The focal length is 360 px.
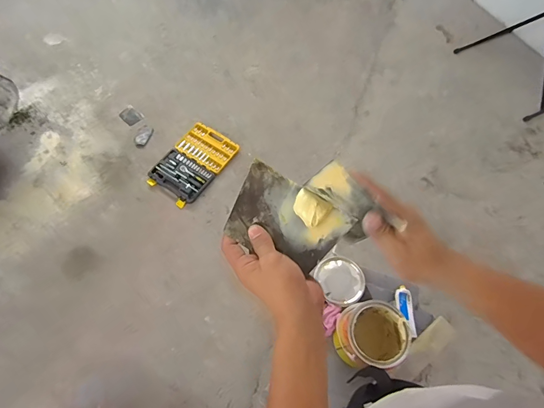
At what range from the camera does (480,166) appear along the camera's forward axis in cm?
178.1

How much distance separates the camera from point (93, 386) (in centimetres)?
137.2

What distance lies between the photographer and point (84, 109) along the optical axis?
202.8 centimetres

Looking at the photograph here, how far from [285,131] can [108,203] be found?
0.98 metres

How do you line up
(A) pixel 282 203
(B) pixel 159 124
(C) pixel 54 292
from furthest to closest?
(B) pixel 159 124
(C) pixel 54 292
(A) pixel 282 203

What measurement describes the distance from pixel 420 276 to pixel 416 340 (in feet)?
2.51

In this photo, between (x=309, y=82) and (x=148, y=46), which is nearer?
(x=309, y=82)

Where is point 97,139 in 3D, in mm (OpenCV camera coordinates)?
(-923, -342, 1919)

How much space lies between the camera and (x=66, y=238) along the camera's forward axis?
5.466ft

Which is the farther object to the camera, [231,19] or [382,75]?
[231,19]

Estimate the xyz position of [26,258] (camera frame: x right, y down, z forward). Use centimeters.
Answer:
(-109.6, 24.3, 161.4)

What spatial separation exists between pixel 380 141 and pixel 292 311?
1.80 m

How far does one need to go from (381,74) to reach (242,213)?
1965 mm

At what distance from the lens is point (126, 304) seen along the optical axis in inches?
59.93

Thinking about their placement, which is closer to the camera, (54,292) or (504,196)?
(54,292)

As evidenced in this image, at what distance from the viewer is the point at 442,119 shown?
201.8 centimetres

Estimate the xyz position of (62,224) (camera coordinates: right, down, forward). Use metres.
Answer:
(-0.981, 0.096, 1.695)

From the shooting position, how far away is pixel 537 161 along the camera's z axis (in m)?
1.88

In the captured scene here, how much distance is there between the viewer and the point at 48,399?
1.35 metres

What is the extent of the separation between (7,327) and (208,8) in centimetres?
216.0

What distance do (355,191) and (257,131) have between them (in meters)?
1.63

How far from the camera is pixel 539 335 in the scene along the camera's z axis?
1.217 feet

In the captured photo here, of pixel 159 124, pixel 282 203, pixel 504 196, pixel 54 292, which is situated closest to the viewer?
pixel 282 203
